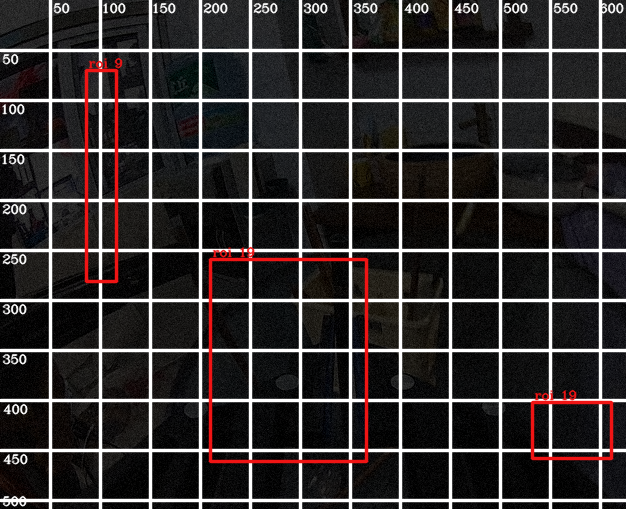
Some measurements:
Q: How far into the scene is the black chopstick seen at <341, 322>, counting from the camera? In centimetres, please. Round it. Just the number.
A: 11
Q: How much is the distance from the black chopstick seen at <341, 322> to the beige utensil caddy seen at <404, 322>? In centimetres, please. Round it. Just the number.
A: 14
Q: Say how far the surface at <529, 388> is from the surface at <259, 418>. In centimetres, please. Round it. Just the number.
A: 37
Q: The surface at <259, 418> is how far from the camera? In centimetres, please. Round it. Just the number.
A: 6
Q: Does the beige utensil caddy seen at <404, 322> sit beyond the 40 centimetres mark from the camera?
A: No.
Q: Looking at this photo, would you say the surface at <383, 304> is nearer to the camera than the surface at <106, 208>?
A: Yes.
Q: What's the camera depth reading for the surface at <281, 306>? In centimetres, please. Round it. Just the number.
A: 58
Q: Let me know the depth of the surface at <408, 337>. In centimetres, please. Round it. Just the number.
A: 24
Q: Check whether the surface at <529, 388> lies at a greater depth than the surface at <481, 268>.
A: No.
